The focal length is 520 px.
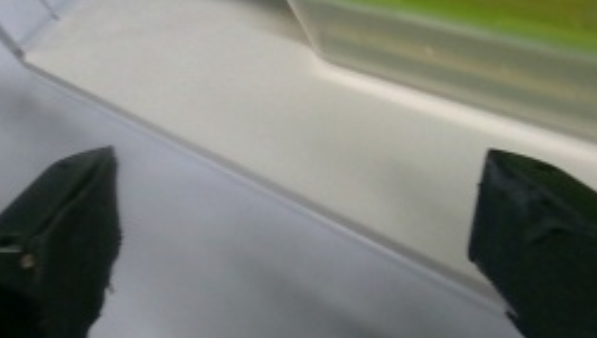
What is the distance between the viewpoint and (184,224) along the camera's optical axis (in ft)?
0.65

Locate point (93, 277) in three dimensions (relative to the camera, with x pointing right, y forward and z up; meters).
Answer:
(-0.033, 0.081, -0.018)

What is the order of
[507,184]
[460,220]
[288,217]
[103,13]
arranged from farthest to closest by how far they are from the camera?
[103,13], [288,217], [460,220], [507,184]

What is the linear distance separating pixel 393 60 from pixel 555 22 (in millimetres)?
60

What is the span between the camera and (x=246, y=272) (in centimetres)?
18.3

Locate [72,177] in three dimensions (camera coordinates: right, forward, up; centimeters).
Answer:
(-3.7, 8.0, -0.1)

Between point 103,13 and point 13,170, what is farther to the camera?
point 103,13

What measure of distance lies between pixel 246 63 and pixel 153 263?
0.298 feet

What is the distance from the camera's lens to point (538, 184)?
87 mm

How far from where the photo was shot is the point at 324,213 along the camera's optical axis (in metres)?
0.18

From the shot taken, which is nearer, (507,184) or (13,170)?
(507,184)

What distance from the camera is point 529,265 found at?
0.288 feet

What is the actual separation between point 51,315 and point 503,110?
157mm

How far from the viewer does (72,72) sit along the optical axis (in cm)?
23.8

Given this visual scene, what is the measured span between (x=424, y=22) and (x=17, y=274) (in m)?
0.12

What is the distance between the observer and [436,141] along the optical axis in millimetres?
180

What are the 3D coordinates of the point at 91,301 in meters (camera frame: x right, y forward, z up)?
(-0.033, 0.081, -0.021)

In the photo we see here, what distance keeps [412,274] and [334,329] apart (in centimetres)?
3.1

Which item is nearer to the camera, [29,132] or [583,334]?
[583,334]

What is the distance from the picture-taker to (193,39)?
0.23 metres

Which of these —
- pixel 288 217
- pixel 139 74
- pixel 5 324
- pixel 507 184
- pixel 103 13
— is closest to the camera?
pixel 5 324

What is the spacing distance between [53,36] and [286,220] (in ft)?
0.54

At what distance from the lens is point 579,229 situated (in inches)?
3.00
